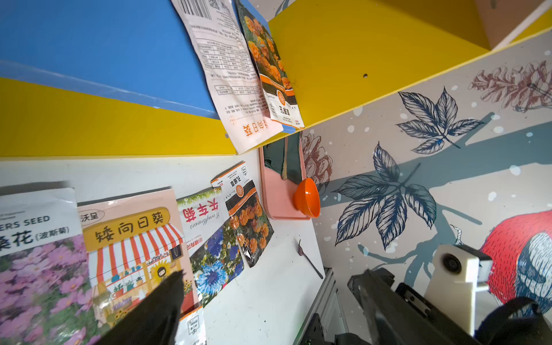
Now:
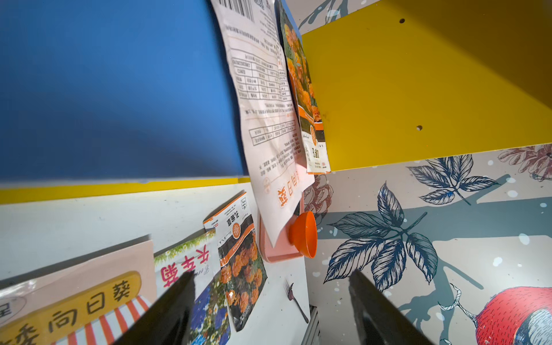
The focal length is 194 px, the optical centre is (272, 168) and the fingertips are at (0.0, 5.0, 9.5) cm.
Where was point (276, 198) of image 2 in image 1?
[241, 130]
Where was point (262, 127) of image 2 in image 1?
[226, 85]
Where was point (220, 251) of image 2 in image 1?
[227, 204]
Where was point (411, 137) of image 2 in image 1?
[360, 84]
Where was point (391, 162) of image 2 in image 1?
[352, 107]
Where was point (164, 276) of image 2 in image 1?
[185, 214]
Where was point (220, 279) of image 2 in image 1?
[230, 225]
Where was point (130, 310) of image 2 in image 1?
[165, 231]
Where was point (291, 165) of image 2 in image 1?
[257, 115]
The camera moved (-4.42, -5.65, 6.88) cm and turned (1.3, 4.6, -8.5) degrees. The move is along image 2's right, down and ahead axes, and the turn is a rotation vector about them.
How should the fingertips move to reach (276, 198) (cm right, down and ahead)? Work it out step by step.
Match in image 1: (241, 130)
Lens distortion: small
Without the rotation = (241, 130) rotated by (-1.3, -4.6, 8.5) degrees = (231, 129)
Shift in y = 129 - 198 = -69 px
Pixels from centre = 129 - 168 = -39 px
Depth = (focal length * move down - pixels from centre * move ahead) / shift = (194 * (-5.65) - (-39) * 6.88) / (-69) = (-1096.1 - (-268.32)) / (-69) = -827.78 / (-69) = 12.0 cm
Right of the camera: about 0.2 cm
Down from the camera: about 1.7 cm
Offset = (right, down, depth) - fingertips = (0.2, 1.7, 12.0) - (0.0, 5.0, 9.5) = (0.2, -3.3, 2.5) cm
Between the fingers? no
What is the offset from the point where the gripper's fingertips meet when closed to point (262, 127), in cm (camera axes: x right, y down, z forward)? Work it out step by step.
Match in image 1: (226, 85)
Lens distortion: small, but non-square pixels can throw off triangulation
Depth by eye: about 12.3 cm
Right of the camera: about -0.6 cm
Down from the camera: about -2.4 cm
Offset = (right, down, depth) - fingertips = (-0.6, -2.4, 12.3) - (0.0, 5.0, 9.5) = (-0.6, -7.4, 2.8) cm
Between the fingers? no
